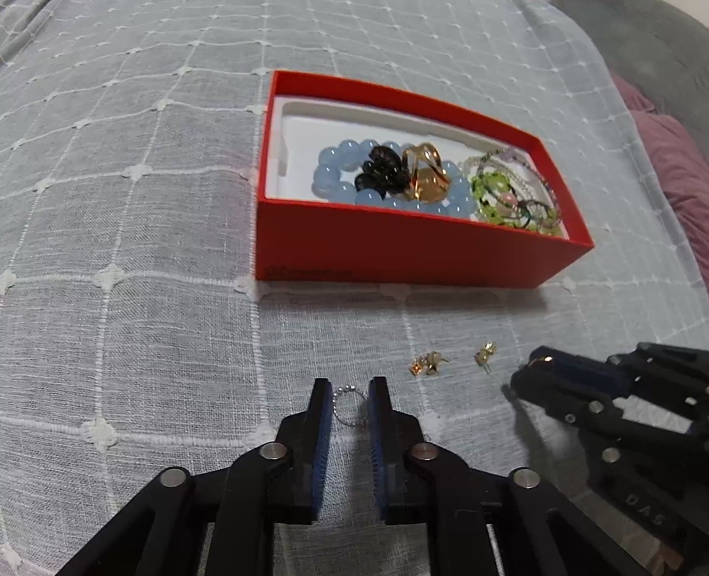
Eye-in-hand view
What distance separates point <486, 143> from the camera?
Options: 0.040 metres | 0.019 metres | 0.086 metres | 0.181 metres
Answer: 0.181 metres
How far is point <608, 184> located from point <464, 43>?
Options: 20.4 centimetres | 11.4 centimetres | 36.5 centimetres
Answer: 36.5 centimetres
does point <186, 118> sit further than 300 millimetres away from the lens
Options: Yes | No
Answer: No
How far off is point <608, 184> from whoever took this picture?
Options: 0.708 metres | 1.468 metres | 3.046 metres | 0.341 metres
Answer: 0.341 metres
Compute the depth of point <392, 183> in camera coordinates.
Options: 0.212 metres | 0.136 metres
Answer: 0.136 metres
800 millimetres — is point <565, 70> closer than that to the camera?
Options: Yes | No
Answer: Yes
